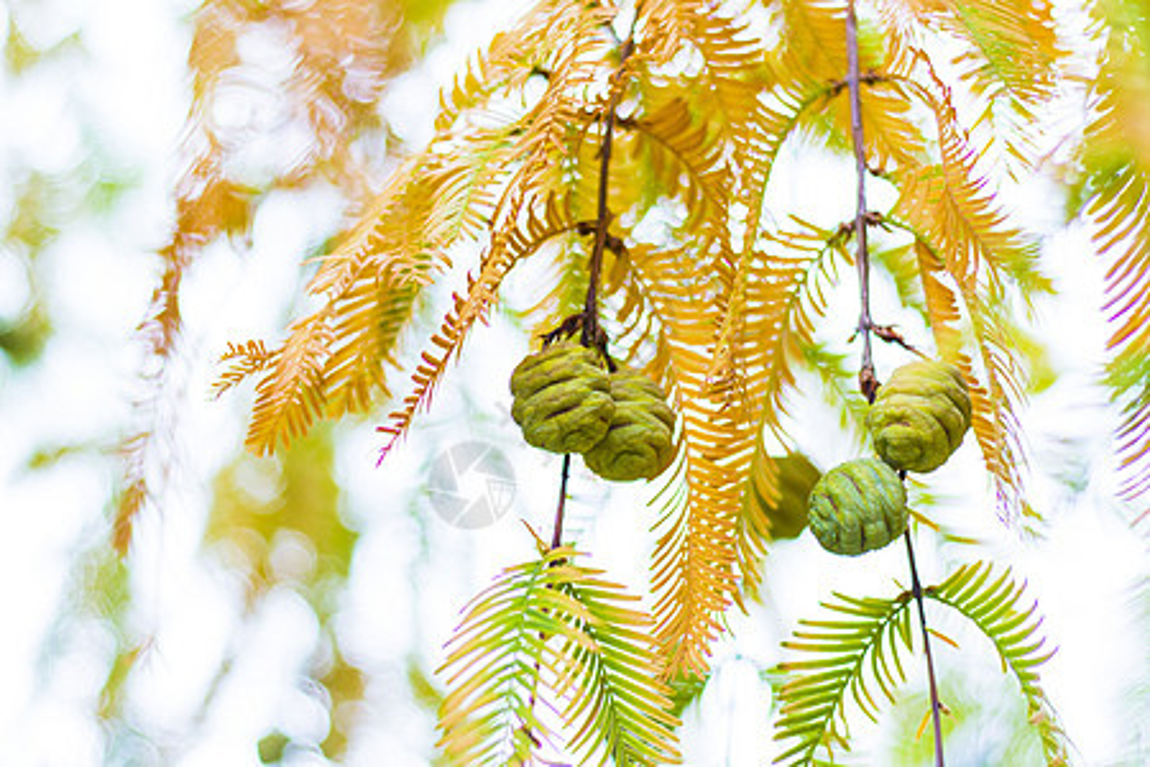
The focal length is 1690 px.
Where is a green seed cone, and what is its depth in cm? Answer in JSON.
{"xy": [635, 430], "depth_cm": 31.7}
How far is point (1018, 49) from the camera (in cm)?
33.4
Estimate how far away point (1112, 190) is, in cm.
32.7
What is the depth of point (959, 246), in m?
0.337
